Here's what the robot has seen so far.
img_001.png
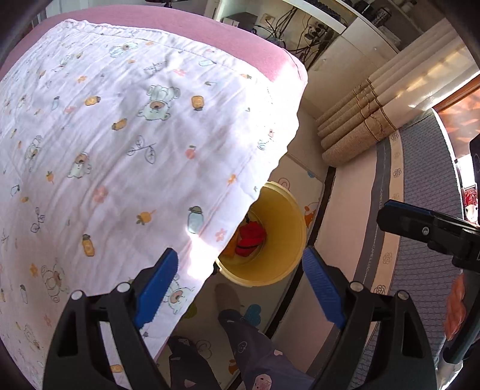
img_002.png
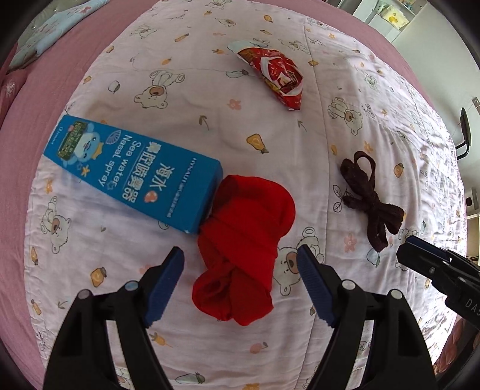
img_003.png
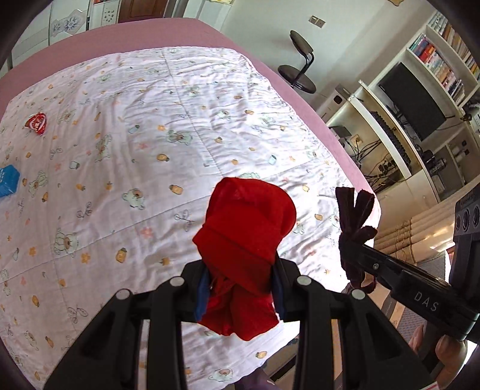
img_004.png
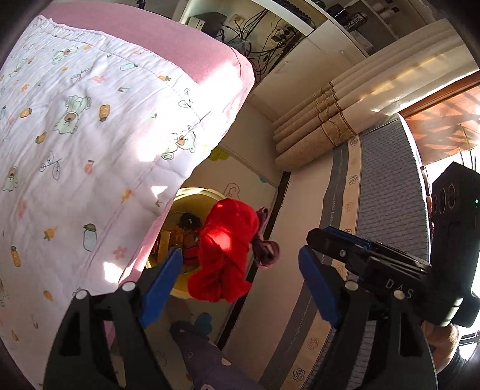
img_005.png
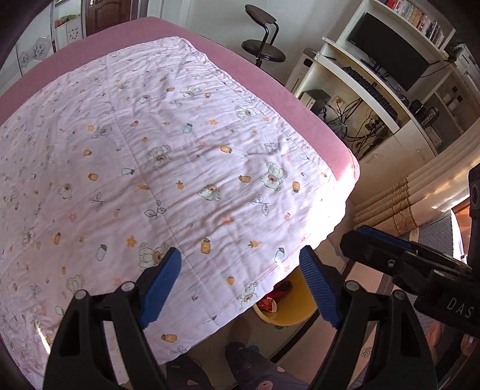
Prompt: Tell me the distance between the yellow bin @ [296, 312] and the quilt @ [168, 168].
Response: 632 mm

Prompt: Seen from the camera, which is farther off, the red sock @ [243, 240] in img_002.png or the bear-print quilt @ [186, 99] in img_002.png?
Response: the bear-print quilt

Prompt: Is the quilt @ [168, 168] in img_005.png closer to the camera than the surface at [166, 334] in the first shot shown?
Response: no

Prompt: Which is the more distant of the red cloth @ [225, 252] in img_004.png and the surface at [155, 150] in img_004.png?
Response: the surface at [155, 150] in img_004.png

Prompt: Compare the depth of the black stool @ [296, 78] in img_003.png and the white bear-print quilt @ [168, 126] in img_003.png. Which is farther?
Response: the black stool

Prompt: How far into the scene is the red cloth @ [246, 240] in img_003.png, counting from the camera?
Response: 88 mm

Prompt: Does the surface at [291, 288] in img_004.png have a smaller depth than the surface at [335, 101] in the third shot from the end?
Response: yes

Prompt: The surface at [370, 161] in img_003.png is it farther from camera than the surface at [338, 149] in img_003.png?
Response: yes

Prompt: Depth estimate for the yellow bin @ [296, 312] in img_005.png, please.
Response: 571 mm

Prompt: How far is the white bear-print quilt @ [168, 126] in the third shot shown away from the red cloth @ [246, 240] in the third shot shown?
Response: 357 mm

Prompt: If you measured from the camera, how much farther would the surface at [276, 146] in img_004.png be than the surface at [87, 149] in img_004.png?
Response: 808 mm

